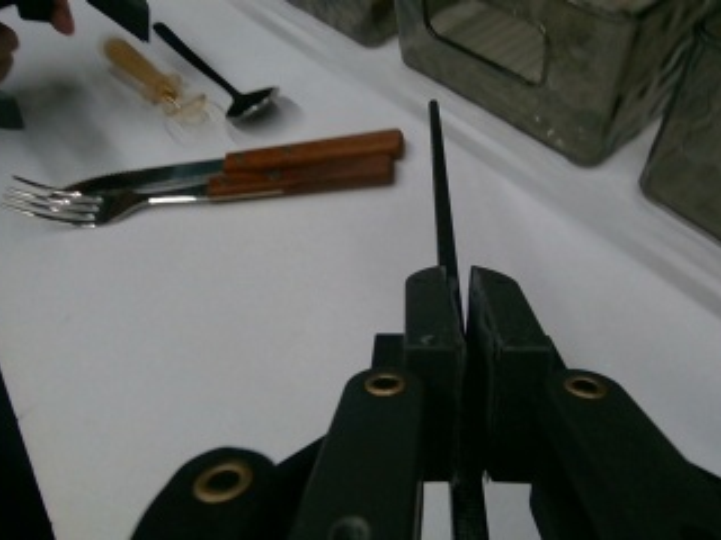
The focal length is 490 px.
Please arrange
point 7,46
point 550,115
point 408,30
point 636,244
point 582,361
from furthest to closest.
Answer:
1. point 7,46
2. point 408,30
3. point 550,115
4. point 636,244
5. point 582,361

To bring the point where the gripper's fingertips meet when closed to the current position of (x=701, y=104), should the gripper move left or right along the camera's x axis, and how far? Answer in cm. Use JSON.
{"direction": "right", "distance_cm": 10.3}

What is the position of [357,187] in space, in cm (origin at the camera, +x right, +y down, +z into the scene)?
(-0.1, -4.2, 25.3)

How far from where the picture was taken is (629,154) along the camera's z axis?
22.9cm

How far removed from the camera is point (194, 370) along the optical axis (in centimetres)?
21.0

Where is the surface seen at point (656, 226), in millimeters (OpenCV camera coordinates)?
(130, -19, 203)

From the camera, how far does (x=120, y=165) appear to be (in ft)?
1.00

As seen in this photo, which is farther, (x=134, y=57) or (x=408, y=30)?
(x=134, y=57)

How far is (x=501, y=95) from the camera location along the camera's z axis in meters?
0.25

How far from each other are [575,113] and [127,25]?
26.9 centimetres

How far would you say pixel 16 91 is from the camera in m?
0.38

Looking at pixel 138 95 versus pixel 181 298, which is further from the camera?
pixel 138 95

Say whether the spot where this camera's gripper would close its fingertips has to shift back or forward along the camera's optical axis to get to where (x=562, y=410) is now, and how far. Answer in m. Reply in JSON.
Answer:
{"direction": "back", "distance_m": 0.050}

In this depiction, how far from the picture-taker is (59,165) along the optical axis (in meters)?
0.32

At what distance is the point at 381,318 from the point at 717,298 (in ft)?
0.44

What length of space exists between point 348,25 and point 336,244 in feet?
0.59

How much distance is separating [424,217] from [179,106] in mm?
193

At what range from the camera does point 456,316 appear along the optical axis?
84 millimetres

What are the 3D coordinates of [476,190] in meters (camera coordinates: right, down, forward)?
(0.057, -0.039, 0.236)

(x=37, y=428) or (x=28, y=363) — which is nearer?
(x=37, y=428)

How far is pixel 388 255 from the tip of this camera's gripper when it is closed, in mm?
114

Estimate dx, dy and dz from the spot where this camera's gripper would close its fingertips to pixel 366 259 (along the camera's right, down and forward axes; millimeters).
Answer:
(-17, -11, 114)

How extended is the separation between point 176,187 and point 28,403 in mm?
123

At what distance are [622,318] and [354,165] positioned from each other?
0.471 ft

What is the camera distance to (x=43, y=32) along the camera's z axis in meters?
0.43

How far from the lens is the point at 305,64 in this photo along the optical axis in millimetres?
331

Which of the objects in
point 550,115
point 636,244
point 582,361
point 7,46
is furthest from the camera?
point 7,46
